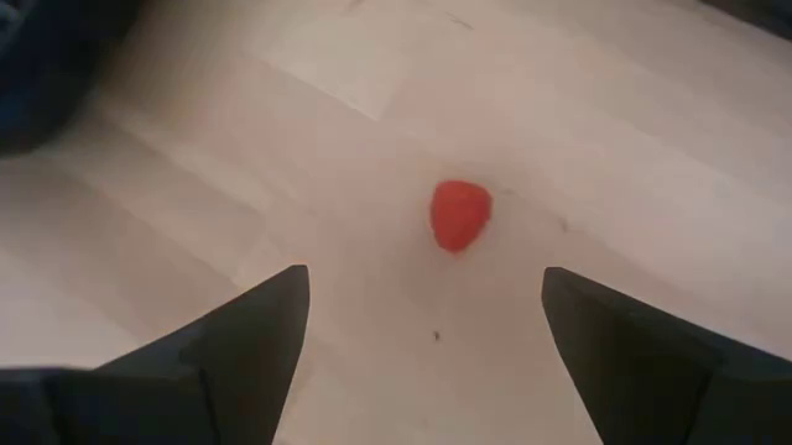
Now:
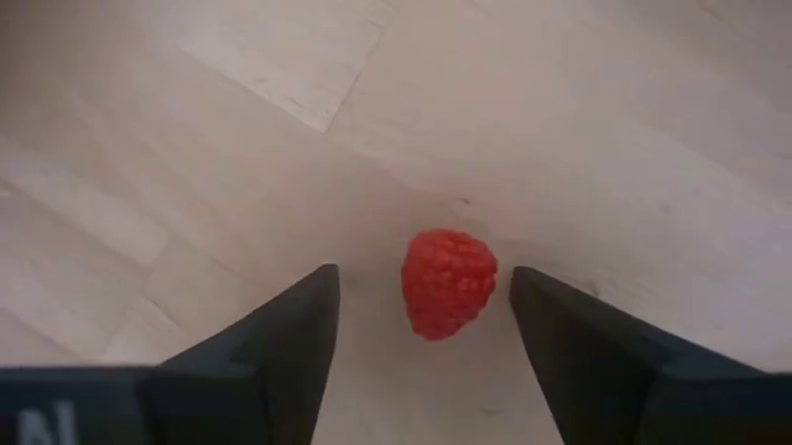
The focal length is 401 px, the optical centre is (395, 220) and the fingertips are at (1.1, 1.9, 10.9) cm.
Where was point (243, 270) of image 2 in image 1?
[323, 211]
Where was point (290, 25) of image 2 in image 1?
[353, 52]
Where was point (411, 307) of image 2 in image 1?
[436, 228]
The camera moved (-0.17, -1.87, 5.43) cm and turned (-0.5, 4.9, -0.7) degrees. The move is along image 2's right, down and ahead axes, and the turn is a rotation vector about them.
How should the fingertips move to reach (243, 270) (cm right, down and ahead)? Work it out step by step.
In image 1: (323, 211)
Lens distortion: small
Without the rotation = (323, 211) rotated by (0.5, -4.9, 0.7) degrees = (287, 206)
Disparity in y = 206 − 270 = -64 px
Pixels from centre = 206 − 220 = -14 px
Depth = (focal length × move down − pixels from centre × move ahead) ÷ disparity = (401 × (-1.87) − (-14) × 5.43) ÷ (-64) = (-749.87 − (-76.02)) ÷ (-64) = -673.85 ÷ (-64) = 10.5 cm
Right of the camera = (x − centre x) × depth ÷ focal length = (243 − 395) × 10.5 ÷ 401 = -4.0 cm
Down from the camera = (y − centre y) × depth ÷ focal length = (270 − 220) × 10.5 ÷ 401 = 1.3 cm
From the fingertips = (right, down, depth) − fingertips = (-4.0, 1.3, 10.5) − (1.1, 1.9, 10.9) = (-5.1, -0.6, -0.4) cm
Between the fingers? no
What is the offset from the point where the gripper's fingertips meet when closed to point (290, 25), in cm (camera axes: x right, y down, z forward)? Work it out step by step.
In image 1: (353, 52)
Lens distortion: small
Without the rotation = (353, 52) rotated by (0.5, -4.9, 0.7) degrees = (320, 45)
Disparity in x = 320 − 290 = 30 px
Pixels from centre = 320 − 395 = -75 px
Depth = (focal length × move right − pixels from centre × move ahead) ÷ disparity = (401 × (-0.17) − (-75) × 5.43) ÷ 30 = (-68.17 − (-407.25)) ÷ 30 = 339.08 ÷ 30 = 11.3 cm
Right of the camera = (x − centre x) × depth ÷ focal length = (290 − 395) × 11.3 ÷ 401 = -3.0 cm
Down from the camera = (y − centre y) × depth ÷ focal length = (25 − 220) × 11.3 ÷ 401 = -5.5 cm
From the fingertips = (right, down, depth) − fingertips = (-3.0, -5.5, 11.3) − (1.1, 1.9, 10.9) = (-4.1, -7.4, 0.4) cm
Between the fingers? no
